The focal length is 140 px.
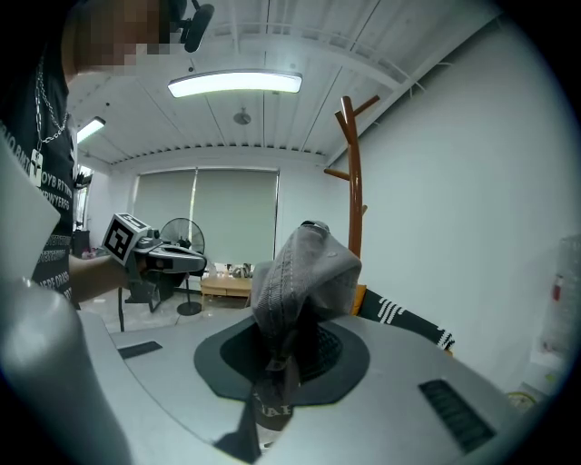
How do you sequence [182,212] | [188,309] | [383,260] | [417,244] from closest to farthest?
[417,244] < [383,260] < [188,309] < [182,212]

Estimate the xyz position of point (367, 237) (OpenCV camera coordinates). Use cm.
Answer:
(99.4, 3.9, 163.2)

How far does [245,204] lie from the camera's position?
264.0 cm

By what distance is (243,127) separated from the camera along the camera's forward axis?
1.800 m

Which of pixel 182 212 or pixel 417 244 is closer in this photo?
pixel 417 244

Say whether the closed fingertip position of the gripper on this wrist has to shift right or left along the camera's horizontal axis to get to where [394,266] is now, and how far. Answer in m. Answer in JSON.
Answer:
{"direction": "right", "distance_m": 1.064}

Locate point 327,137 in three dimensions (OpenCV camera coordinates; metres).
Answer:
(0.635, -1.654, 2.016)

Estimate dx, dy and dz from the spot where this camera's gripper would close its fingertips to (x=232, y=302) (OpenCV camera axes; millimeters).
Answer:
(-1010, 1165, 2089)

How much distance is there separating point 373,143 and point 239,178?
244.7 centimetres

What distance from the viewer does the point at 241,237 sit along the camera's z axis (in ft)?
8.635

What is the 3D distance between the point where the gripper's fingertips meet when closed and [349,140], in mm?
418

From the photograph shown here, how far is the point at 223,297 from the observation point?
2338 mm

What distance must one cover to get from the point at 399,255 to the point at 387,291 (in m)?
0.412

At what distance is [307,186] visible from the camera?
2663 mm

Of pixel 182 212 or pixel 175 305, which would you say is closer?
pixel 175 305

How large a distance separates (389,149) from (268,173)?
2.198 m

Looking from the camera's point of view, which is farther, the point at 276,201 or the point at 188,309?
the point at 276,201

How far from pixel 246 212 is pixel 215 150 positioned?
1.438 m

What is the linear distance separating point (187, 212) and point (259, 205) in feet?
5.038

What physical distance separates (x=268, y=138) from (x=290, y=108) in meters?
0.794

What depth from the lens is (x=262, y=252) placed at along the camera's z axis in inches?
106.03

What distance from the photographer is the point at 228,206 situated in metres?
2.589

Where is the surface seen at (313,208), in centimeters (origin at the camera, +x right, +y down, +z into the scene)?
(46.8, -51.7, 266.8)

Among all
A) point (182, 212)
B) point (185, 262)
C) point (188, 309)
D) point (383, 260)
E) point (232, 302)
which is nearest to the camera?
point (185, 262)

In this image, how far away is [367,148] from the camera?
161.4 centimetres

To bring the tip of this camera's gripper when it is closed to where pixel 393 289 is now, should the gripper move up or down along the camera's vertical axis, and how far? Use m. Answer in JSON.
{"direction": "down", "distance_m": 0.499}

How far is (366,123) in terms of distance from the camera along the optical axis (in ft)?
4.431
